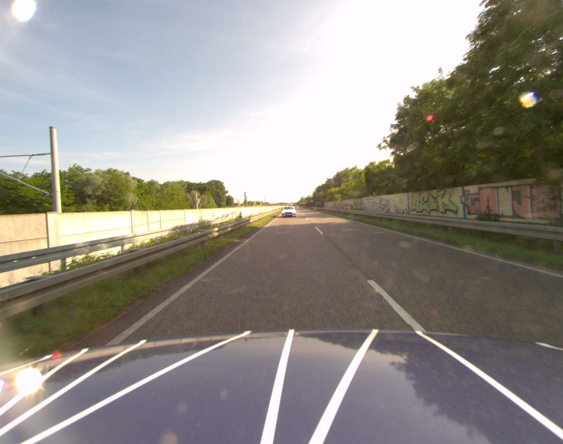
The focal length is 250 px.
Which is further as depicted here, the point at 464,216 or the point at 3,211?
the point at 3,211

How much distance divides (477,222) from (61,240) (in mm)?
18444

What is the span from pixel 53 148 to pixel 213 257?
1157 cm

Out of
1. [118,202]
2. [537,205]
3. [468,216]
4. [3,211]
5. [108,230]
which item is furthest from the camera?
[118,202]

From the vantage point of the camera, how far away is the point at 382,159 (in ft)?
117

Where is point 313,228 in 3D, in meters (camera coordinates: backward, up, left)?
(-17.59, -0.46, -2.33)

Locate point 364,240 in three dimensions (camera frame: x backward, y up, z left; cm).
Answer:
(-1121, -83, -383)

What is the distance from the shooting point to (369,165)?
34524mm

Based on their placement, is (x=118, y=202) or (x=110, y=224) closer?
(x=110, y=224)

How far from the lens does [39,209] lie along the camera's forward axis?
181ft

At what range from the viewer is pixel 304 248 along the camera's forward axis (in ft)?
32.0

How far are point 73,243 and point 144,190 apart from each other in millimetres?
75346

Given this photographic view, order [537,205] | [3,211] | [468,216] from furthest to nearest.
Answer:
[3,211], [468,216], [537,205]

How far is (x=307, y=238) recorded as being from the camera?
12.8 m

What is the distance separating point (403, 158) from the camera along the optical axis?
1719 cm

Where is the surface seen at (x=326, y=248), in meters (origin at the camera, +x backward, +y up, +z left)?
(-9.57, -1.01, -1.78)

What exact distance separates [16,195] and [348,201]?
64783 mm

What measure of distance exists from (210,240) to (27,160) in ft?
37.9

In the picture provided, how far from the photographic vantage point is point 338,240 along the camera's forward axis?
11.4 metres

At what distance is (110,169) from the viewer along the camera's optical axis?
60.8 meters

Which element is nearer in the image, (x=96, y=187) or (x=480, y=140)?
(x=480, y=140)

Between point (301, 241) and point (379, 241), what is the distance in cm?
347

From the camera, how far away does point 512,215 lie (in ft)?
30.3
